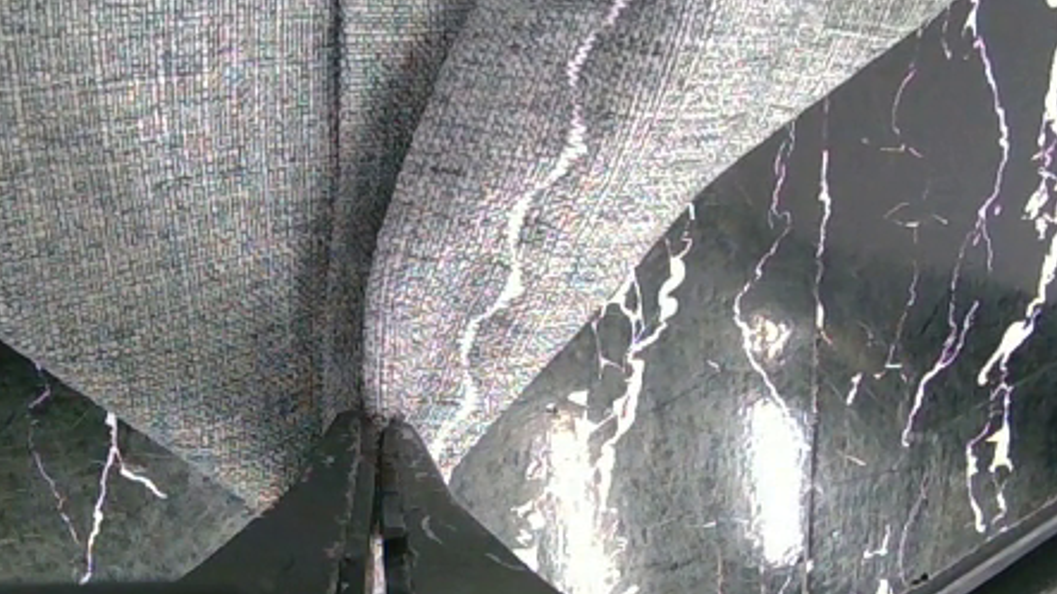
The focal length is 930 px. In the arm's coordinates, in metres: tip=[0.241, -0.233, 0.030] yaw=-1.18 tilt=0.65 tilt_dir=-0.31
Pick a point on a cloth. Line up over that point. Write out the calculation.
Cloth: pixel (227, 65)
Spot straight below the gripper: (357, 415)
Gap right in the picture ≈ -0.019 m
Gap up in the picture ≈ 0.058 m
Picture right, in the arm's axes = (cos(yaw), sin(yaw)) = (cos(-1.18), sin(-1.18)) = (0.381, -0.925)
Picture up, in the arm's axes = (-sin(yaw), cos(yaw)) = (0.925, 0.381)
Move = gap right × picture right + gap up × picture up = -0.019 × (0.381, -0.925) + 0.058 × (0.925, 0.381) = (0.046, 0.040) m
Goal = tip + move = (0.241, -0.233) + (0.046, 0.040) = (0.287, -0.193) m
Distance to move = √(0.046² + 0.040²) = 0.061 m
Lined up before the move (within 0.02 m)? 0.061 ≥ 0.02, so no
